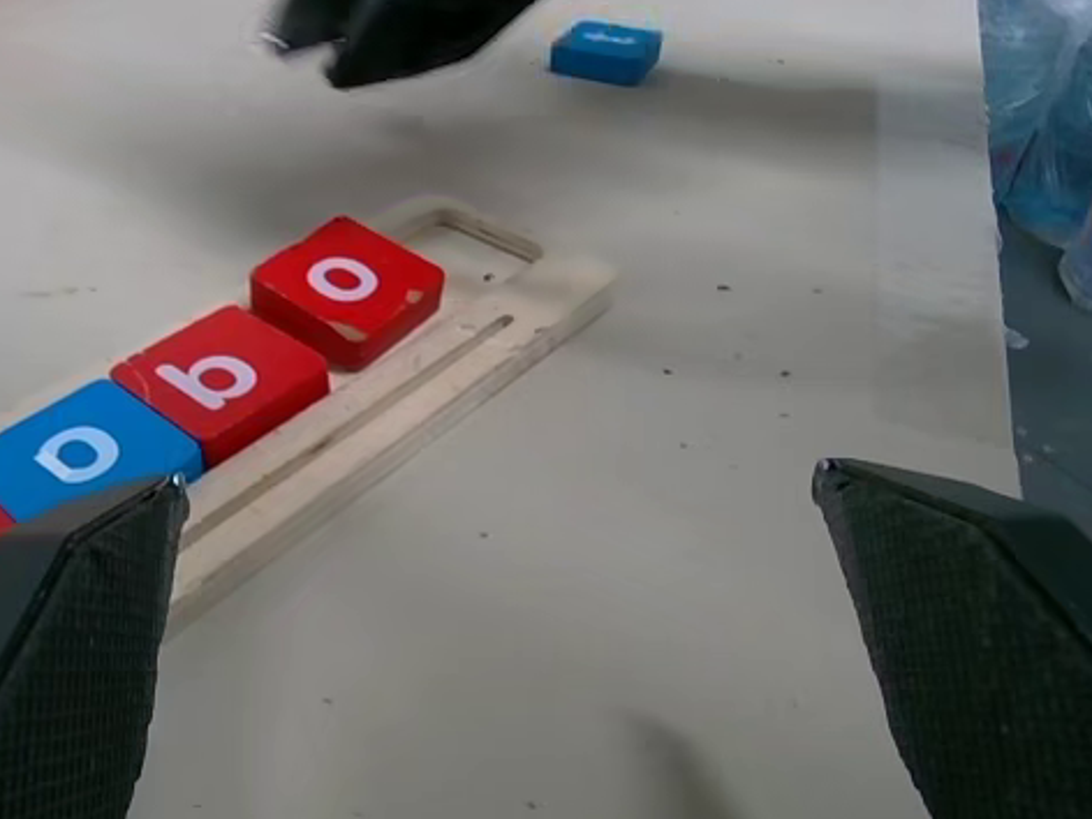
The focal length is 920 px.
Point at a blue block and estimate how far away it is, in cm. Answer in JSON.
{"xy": [607, 52], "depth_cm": 30.9}
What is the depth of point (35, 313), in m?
0.21
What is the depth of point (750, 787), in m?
0.12
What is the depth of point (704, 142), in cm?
27.8
